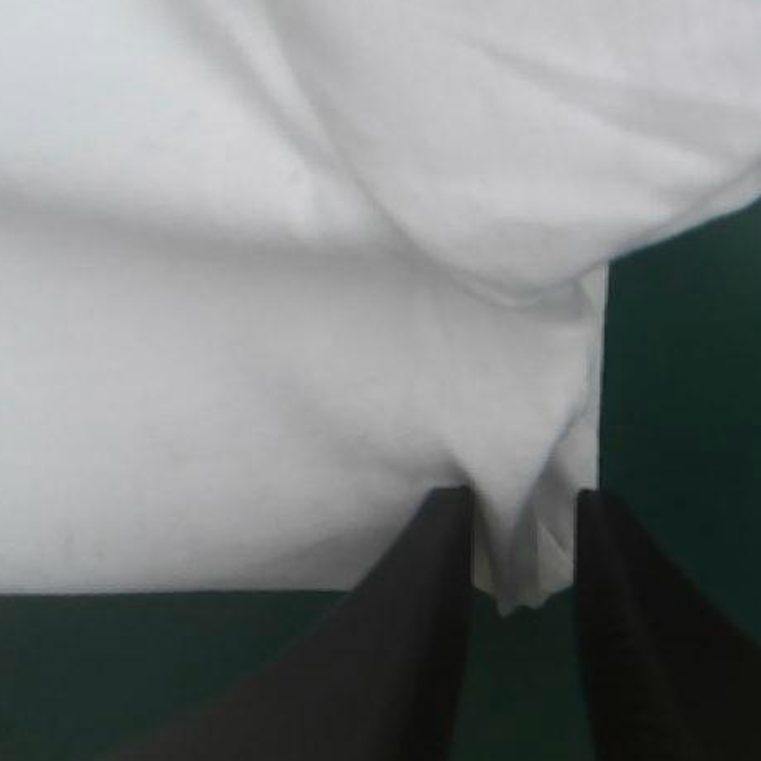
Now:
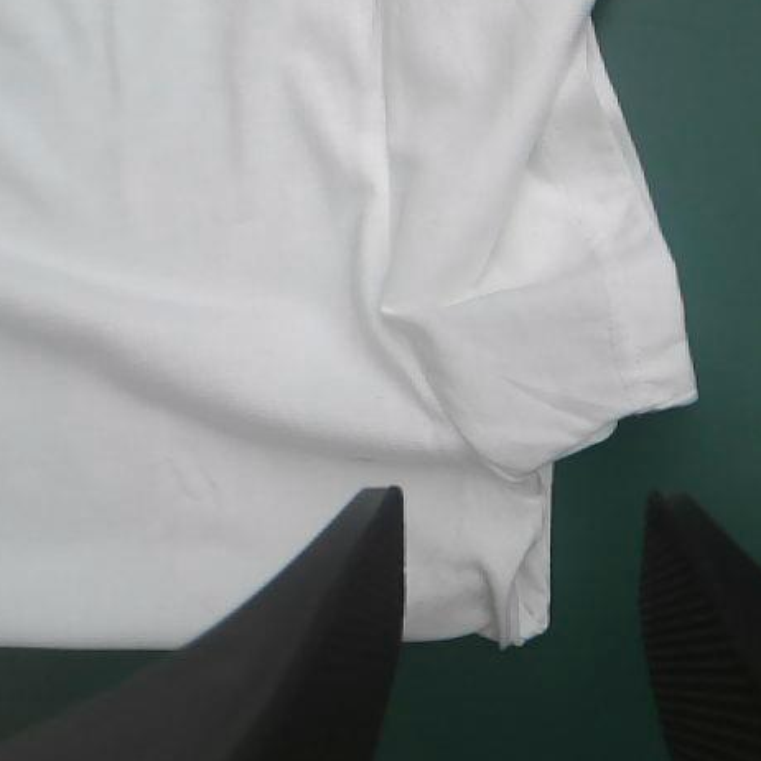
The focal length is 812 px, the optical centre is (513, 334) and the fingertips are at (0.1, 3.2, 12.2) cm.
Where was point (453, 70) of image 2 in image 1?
out of view
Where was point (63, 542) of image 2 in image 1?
out of view
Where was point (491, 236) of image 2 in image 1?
out of view
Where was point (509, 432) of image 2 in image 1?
[494, 195]
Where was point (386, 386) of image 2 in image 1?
[204, 86]
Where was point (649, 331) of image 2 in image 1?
out of view
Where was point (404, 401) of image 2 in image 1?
[247, 121]
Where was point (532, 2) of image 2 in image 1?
out of view
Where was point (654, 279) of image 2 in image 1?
out of view
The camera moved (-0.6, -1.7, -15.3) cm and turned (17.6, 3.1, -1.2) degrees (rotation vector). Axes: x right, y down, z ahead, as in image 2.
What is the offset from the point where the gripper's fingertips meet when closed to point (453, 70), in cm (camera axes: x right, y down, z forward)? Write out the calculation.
In image 1: out of view, so can't triangulate
Depth ≈ 26.2 cm
Right of the camera = (x - centre x) · depth / focal length = (453 - 513) · 26.2 / 812 = -1.9 cm
Down from the camera = (y - centre y) · depth / focal length = (70 - 334) · 26.2 / 812 = -8.5 cm
Offset = (right, down, depth) - fingertips = (-1.9, -8.5, 26.2) - (0.1, 3.2, 12.2) = (-2.0, -11.7, 14.0) cm
Between the fingers? no
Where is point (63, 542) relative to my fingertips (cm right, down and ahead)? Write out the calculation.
In image 1: out of view, so can't triangulate
Depth ≈ 28.6 cm
Right of the camera ≈ -15.7 cm
Down from the camera ≈ 7.3 cm
Offset = (right, down, depth) - fingertips = (-15.7, 7.3, 28.6) - (0.1, 3.2, 12.2) = (-15.8, 4.1, 16.4) cm
Between the fingers? no
